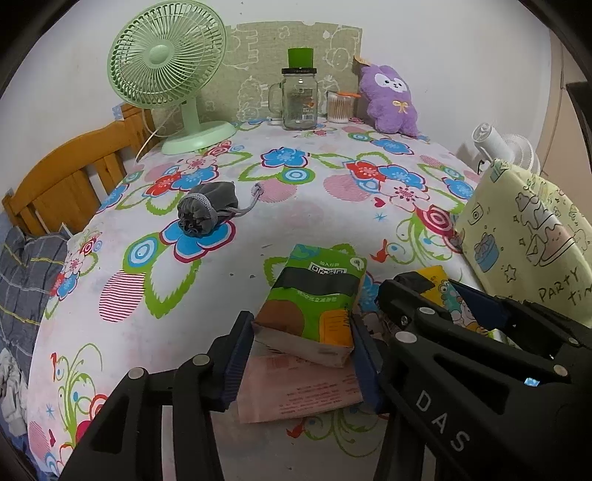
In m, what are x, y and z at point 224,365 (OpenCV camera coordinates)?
(-0.027, 0.039, 0.074)

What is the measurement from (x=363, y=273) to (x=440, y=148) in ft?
1.547

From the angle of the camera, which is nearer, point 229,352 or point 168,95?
point 229,352

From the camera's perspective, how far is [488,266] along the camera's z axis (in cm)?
14.5

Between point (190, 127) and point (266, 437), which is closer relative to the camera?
point (266, 437)

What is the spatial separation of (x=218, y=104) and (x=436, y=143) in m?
0.556

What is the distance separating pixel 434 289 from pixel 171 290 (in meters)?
0.187

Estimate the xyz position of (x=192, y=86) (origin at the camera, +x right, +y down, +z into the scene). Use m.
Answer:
(-0.181, -0.294, 0.273)

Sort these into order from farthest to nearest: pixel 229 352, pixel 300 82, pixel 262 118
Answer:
pixel 262 118, pixel 300 82, pixel 229 352

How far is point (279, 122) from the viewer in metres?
0.481

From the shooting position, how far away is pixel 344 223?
0.214 meters

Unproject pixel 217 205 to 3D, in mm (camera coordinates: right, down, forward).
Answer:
(-74, -49, 195)

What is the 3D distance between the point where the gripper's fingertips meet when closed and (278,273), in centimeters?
5.2

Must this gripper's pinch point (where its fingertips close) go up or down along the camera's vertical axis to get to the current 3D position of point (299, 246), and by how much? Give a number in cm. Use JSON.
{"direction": "up", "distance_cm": 4.3}

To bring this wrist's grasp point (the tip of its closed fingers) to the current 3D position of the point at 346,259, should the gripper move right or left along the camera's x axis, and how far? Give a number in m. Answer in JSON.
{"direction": "right", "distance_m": 0.031}

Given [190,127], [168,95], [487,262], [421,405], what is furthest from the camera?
[190,127]

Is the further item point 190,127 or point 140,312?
point 190,127

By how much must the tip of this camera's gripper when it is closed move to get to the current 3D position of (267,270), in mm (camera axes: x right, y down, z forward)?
(-24, -25, 45)

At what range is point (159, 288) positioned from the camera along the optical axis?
163mm

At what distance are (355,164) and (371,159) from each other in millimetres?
43

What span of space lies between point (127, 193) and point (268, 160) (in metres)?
0.236

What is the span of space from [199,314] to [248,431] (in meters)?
0.087

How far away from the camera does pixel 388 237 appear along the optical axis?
201mm

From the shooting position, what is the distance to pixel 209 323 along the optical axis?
0.476 feet

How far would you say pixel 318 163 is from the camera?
0.304 metres

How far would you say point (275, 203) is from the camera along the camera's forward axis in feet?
0.777

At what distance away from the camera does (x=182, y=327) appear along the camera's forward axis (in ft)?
0.465
